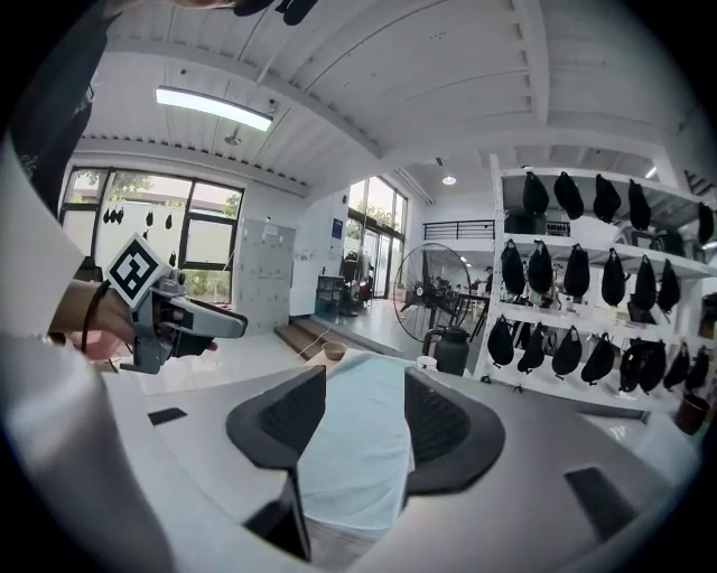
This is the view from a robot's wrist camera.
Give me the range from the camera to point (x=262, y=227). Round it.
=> Around 248 cm.
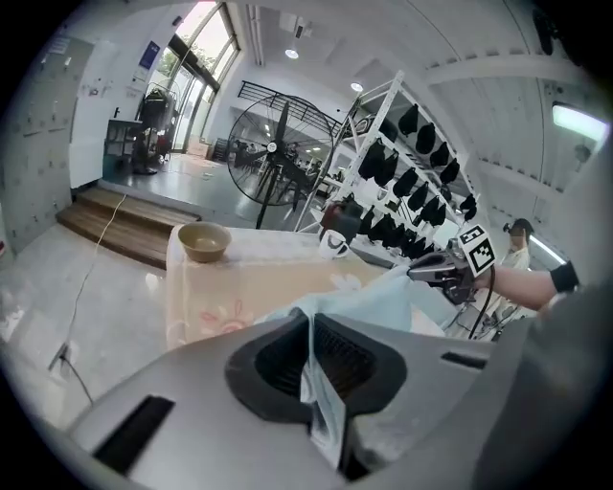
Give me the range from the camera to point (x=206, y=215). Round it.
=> Around 140 cm.
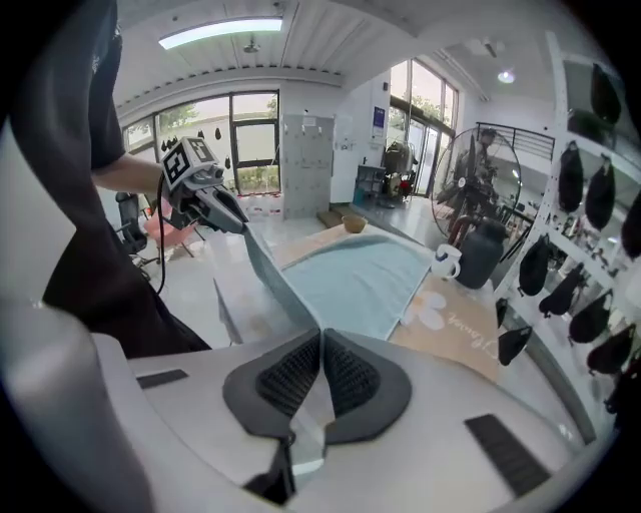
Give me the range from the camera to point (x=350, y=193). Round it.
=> Around 305 cm.
